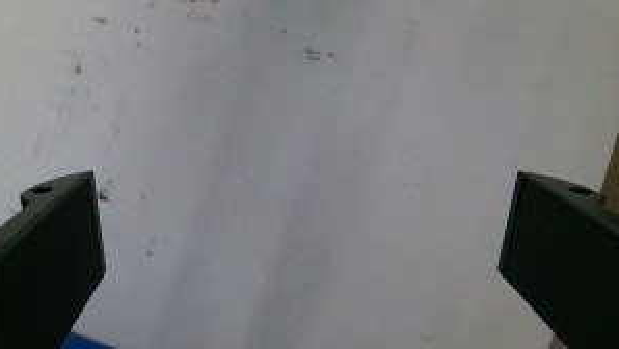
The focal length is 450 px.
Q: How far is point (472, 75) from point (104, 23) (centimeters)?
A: 21 centimeters
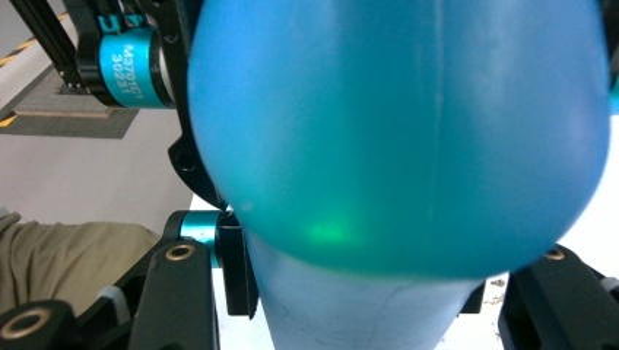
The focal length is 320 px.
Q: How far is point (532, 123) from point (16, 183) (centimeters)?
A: 161 centimeters
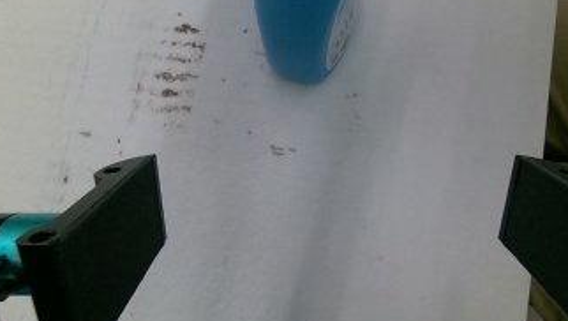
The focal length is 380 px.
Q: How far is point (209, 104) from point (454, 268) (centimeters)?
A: 18 centimeters
